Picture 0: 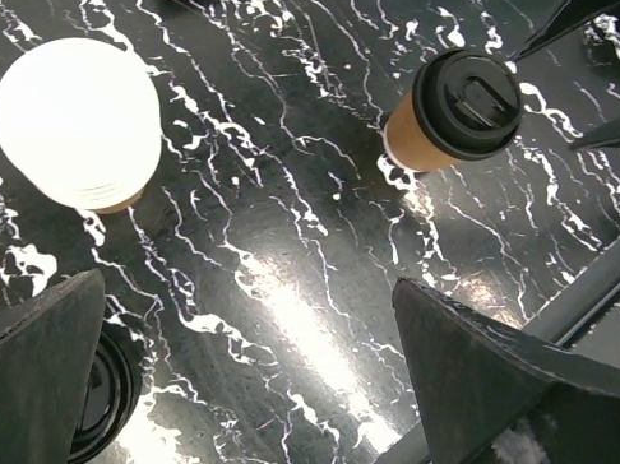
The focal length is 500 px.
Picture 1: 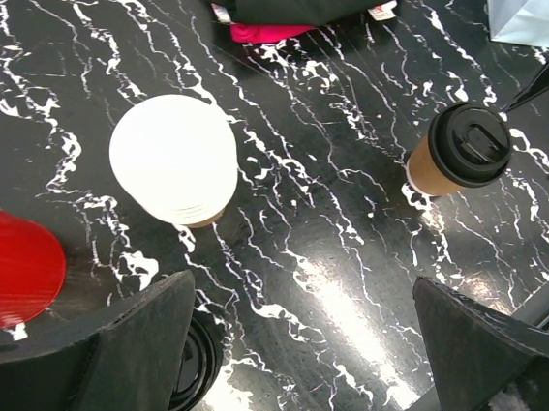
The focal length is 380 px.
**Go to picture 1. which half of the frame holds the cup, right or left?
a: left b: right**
b

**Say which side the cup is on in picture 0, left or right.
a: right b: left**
a

